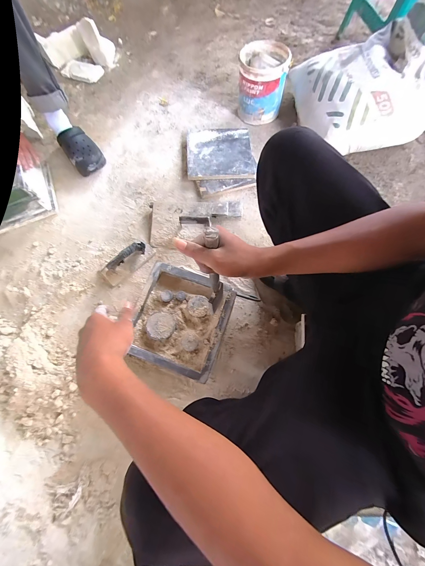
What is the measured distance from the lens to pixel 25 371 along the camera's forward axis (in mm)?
602

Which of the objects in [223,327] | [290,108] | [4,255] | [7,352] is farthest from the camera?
[290,108]

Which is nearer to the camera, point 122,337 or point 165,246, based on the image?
point 122,337

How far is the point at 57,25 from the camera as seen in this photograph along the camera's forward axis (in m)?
1.170

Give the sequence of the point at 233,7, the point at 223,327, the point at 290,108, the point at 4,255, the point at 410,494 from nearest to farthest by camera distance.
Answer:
the point at 410,494
the point at 223,327
the point at 4,255
the point at 290,108
the point at 233,7

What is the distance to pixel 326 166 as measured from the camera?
379 mm

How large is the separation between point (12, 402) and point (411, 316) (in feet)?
2.866

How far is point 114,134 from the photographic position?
901mm

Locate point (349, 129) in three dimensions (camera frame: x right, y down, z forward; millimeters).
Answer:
(458, -513, 751)

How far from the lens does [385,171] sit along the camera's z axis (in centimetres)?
84.9

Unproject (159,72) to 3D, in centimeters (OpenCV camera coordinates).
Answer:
(-23.5, -94.0, 100.4)

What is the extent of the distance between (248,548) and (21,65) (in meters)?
1.012

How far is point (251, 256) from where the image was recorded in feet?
1.050

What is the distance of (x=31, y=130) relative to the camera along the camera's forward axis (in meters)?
0.884

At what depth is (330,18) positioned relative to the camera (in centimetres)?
117.5

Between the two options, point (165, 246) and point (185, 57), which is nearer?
point (165, 246)

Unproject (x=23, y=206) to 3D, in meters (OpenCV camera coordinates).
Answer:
(-0.630, -0.256, 0.752)

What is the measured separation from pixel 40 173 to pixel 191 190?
53.6cm

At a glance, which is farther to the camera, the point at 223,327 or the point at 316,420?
the point at 223,327

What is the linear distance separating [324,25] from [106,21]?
1.111 m

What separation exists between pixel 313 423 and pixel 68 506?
0.605 m

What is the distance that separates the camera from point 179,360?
0.551m

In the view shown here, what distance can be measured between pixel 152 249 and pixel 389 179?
0.905 m
